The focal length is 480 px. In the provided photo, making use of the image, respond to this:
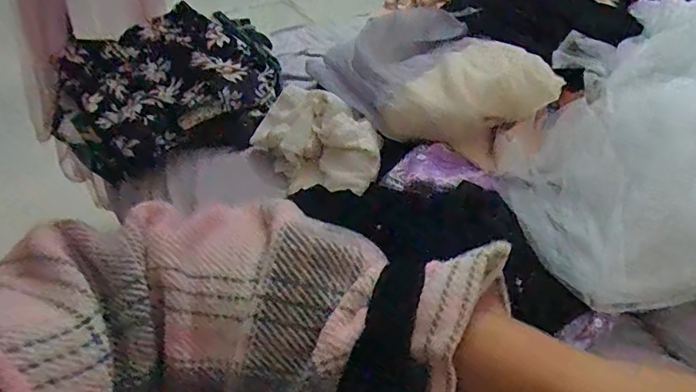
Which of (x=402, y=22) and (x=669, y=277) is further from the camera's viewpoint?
(x=402, y=22)

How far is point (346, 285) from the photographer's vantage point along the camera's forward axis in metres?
0.206

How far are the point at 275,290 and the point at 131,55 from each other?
92.3 cm

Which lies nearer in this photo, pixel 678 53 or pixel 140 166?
pixel 678 53

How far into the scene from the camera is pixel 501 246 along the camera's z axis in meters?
0.206

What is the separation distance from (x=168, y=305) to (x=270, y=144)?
2.145 ft

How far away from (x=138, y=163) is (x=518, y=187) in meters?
0.639

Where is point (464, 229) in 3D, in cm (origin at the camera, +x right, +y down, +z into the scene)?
(15.9, 4.6, 65.7)

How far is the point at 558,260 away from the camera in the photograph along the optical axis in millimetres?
605

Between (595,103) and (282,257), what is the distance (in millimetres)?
651

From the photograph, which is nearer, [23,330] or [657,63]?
[23,330]

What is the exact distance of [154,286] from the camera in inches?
8.43

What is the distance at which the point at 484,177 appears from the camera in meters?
0.696

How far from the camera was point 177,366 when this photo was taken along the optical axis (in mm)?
209

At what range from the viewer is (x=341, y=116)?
0.811 metres

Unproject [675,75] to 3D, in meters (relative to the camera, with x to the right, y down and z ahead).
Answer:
(0.474, -0.175, 0.695)

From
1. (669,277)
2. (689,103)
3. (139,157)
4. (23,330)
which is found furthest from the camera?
(139,157)

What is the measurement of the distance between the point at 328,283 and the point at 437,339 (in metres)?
0.050

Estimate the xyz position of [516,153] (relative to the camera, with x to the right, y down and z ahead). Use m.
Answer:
(0.248, -0.062, 0.706)

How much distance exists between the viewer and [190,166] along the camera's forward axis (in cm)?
85.9

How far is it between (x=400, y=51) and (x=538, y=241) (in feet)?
1.527

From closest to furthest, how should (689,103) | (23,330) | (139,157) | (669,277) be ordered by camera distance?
1. (23,330)
2. (669,277)
3. (689,103)
4. (139,157)

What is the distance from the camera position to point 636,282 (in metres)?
0.596
